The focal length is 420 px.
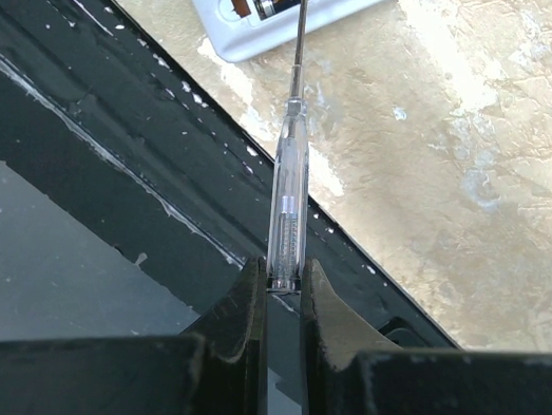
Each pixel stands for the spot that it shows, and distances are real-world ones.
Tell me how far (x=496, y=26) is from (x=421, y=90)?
0.047 m

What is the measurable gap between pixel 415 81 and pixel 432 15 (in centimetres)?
3.3

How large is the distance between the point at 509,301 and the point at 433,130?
0.147m

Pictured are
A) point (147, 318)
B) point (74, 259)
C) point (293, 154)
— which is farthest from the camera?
point (147, 318)

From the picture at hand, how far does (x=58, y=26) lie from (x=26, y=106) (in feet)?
0.152

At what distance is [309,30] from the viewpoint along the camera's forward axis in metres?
0.202

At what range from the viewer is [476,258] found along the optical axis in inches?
10.84

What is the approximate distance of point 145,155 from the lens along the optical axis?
242mm

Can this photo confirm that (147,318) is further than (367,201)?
Yes

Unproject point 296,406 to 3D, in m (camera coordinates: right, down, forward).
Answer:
(0.016, 0.161, 0.331)

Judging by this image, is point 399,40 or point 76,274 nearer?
point 399,40

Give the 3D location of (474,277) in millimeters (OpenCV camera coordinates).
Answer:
(138, 48, 282)

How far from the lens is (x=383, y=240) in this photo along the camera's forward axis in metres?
0.270

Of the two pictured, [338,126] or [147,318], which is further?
[147,318]

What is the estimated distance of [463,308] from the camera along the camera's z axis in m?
0.295

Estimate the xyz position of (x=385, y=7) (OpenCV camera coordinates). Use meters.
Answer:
(0.056, -0.101, 0.210)

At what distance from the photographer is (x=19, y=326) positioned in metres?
0.297

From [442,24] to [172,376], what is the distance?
0.230 meters

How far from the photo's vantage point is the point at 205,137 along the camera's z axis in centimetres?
23.9

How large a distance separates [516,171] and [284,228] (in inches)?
7.30

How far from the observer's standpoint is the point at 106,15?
0.212m

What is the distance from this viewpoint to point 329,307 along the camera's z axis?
0.311ft

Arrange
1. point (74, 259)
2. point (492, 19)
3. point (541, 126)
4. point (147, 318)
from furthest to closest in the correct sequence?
point (147, 318) > point (74, 259) > point (541, 126) > point (492, 19)
